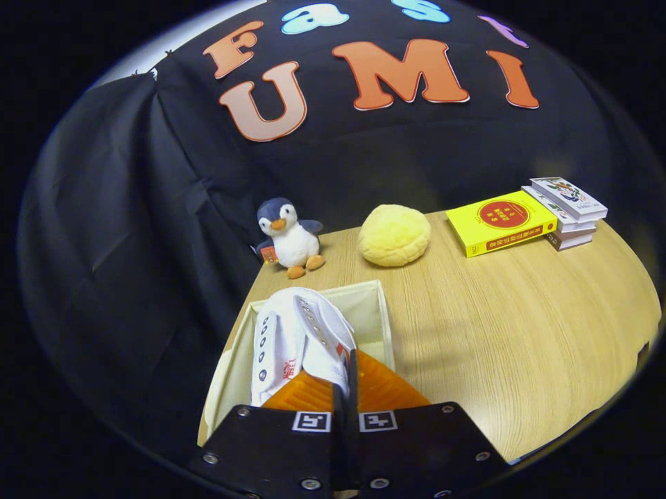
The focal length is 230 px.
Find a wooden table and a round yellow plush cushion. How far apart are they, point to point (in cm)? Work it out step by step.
Wooden table: pixel (517, 333), depth ≈ 29.2 cm
Round yellow plush cushion: pixel (394, 234), depth ≈ 46.6 cm
Gap across the image ≈ 28.6 cm
Depth gap = 46.6 - 29.2 = 17.4 cm
Distance = √(gap across the image² + depth gap²) = √(28.6² + 17.4²) = 33.5 cm
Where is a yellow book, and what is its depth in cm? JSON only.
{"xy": [500, 222], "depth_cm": 45.7}
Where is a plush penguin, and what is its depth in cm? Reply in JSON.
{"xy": [291, 235], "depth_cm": 55.4}
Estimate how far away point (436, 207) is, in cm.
71.0
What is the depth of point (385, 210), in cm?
50.8
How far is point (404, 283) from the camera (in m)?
0.472
